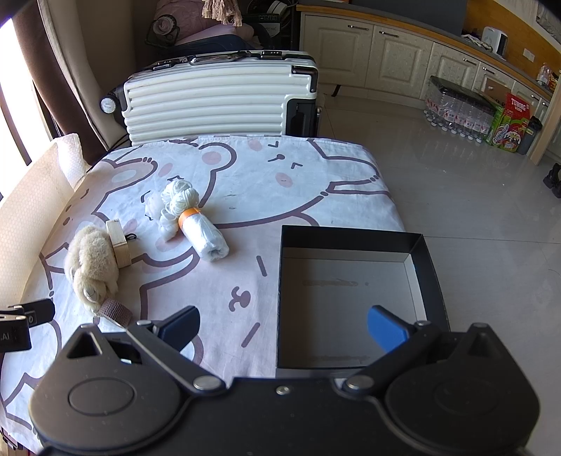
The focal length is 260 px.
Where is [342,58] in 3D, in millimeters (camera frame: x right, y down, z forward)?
(296, -962, 1087)

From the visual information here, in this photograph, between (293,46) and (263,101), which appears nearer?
(263,101)

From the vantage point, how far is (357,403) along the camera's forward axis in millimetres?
49

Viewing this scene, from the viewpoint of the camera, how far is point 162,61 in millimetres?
519

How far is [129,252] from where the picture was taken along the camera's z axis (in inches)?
14.90

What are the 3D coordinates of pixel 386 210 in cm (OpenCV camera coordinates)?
(18.7, -6.1, 45.6)

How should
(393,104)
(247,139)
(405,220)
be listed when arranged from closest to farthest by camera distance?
1. (247,139)
2. (405,220)
3. (393,104)

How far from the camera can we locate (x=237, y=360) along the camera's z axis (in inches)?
11.28

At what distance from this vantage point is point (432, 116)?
44.48 inches

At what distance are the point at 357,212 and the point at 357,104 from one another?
1039mm

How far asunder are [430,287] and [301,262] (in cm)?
18.3

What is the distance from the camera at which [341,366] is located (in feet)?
0.930

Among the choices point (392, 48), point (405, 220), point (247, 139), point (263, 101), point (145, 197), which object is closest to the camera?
point (145, 197)

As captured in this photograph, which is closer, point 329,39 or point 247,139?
point 247,139

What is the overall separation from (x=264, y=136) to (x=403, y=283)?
43.1 centimetres

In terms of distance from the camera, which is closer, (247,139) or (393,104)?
(247,139)

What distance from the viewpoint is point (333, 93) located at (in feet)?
4.117

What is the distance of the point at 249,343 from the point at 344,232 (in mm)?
186

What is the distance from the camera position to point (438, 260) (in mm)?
605

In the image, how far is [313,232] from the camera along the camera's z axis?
1.089 feet

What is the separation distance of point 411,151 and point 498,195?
437mm

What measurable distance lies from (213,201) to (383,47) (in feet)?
4.167

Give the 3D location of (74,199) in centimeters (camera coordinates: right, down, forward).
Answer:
(-51.4, -10.7, 47.3)
